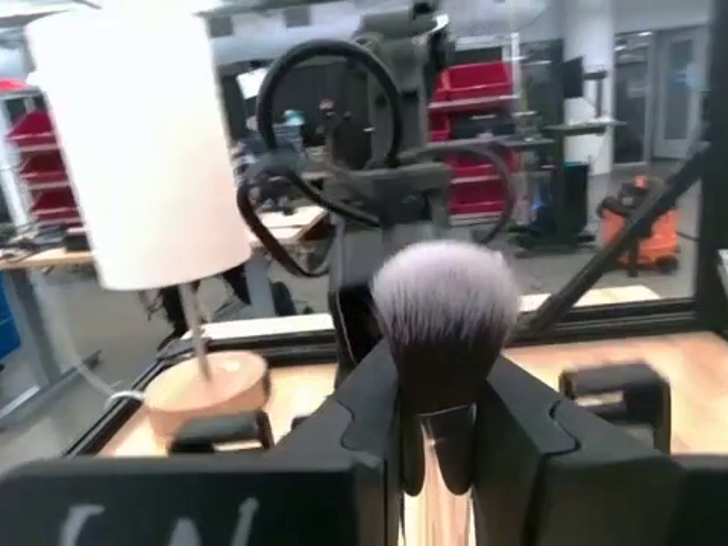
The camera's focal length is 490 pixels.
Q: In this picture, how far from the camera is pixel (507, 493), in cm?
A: about 7.2 centimetres
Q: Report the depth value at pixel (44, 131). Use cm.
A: about 373.3 centimetres
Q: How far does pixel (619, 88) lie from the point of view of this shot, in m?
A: about 3.619 metres
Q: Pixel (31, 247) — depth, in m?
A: about 2.060 metres
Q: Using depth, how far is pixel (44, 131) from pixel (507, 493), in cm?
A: about 449.9 centimetres
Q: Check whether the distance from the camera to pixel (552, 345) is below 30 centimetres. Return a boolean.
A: false
